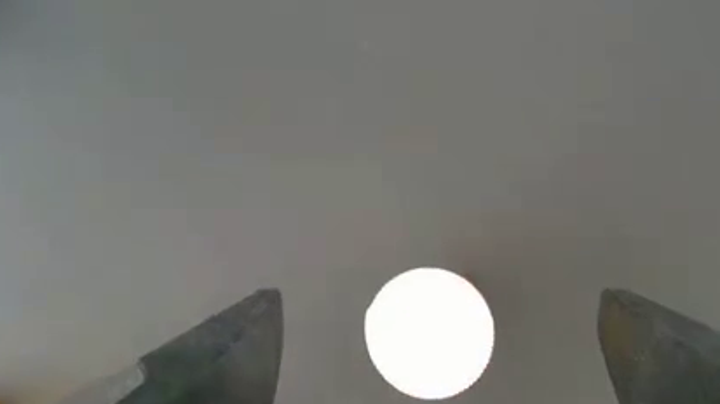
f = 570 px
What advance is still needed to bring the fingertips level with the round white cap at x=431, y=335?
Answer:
Estimated 0.6 cm.
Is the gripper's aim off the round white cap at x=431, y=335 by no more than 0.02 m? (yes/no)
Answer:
yes
